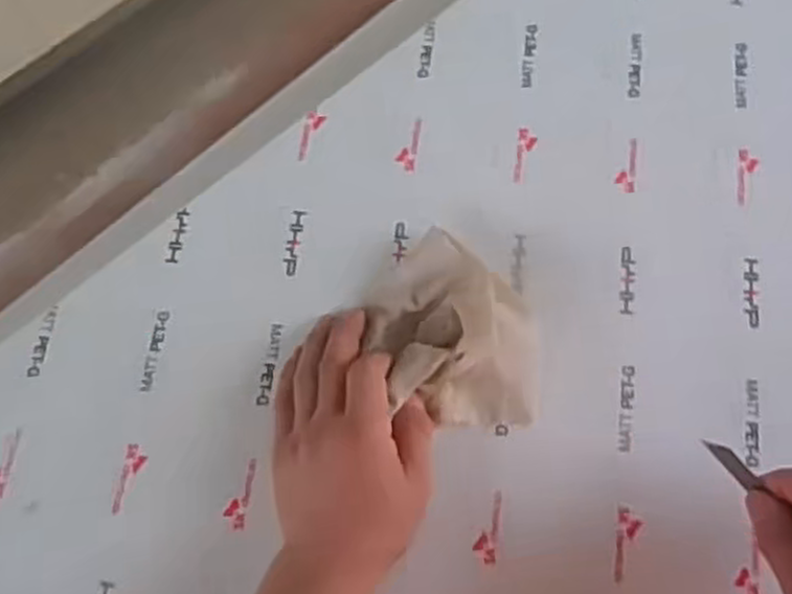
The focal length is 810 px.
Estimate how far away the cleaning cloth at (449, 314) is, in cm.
54.1
